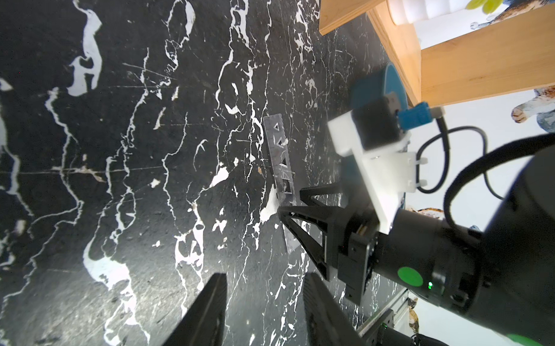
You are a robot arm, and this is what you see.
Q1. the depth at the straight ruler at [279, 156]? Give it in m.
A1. 0.242m.

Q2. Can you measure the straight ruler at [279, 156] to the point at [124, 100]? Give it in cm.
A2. 15.5cm.

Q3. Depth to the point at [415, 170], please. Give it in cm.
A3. 16.1cm.

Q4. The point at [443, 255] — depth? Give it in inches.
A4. 6.4in.

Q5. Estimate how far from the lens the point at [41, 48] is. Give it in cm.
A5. 10.2cm.

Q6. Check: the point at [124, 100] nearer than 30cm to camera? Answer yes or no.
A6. Yes.

